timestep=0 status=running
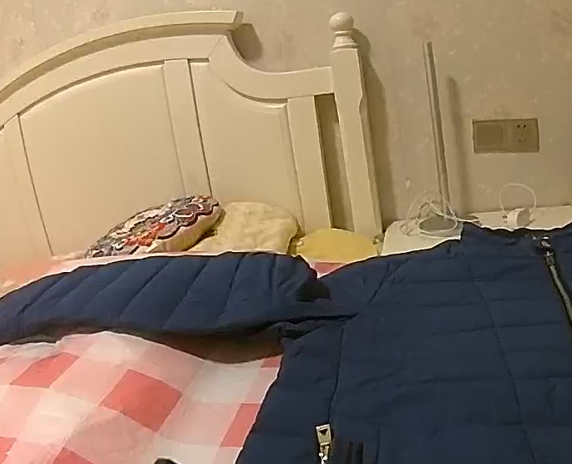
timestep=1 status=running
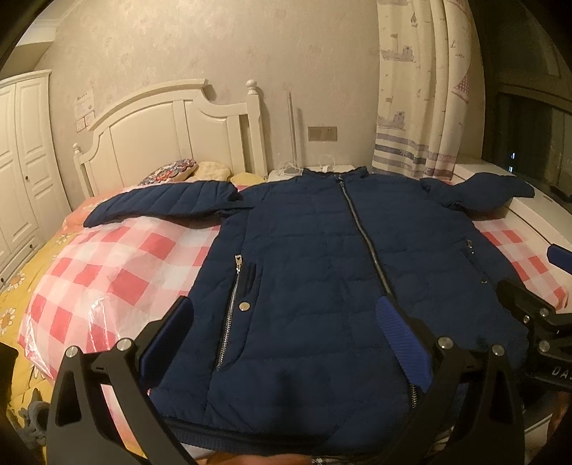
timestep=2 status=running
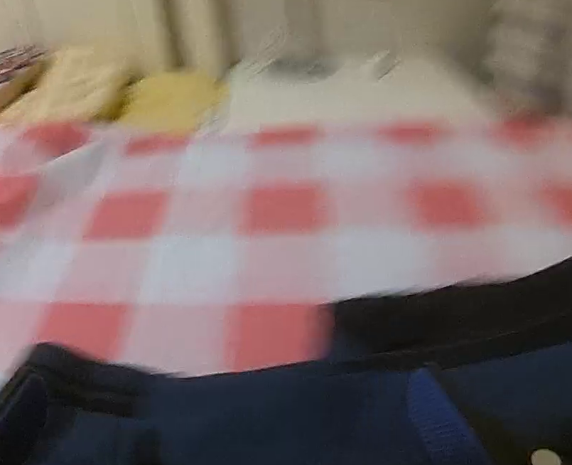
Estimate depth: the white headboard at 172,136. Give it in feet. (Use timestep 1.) 3.7 ft
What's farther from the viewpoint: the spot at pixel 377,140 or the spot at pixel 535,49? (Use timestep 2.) the spot at pixel 535,49
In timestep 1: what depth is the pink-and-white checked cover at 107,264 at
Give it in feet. 0.9 ft
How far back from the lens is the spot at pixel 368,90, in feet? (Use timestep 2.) 2.8 ft
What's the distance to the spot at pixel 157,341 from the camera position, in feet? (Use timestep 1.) 0.2 ft
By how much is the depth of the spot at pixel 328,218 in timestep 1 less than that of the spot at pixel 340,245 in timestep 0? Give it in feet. 2.7 ft
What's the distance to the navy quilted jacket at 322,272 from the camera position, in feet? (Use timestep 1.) 0.9 ft
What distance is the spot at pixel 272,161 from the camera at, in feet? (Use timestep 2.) 1.2 ft
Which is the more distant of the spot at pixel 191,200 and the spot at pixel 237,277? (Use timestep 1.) the spot at pixel 191,200
